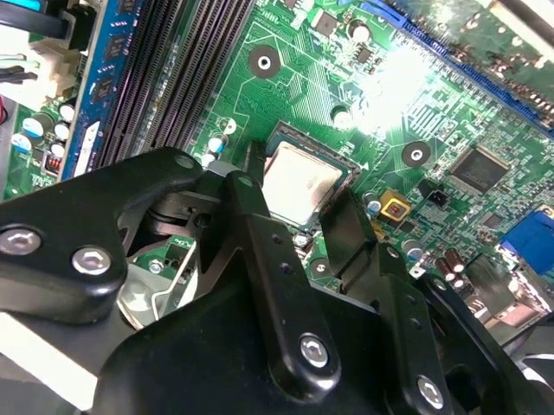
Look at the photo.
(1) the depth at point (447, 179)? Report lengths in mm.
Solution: 155 mm.
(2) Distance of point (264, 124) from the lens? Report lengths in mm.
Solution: 144 mm.
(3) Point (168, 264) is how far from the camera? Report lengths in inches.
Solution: 7.1 in.
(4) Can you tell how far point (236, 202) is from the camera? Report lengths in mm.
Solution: 99 mm.
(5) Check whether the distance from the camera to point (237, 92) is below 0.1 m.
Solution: No.
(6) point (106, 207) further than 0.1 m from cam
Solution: No.
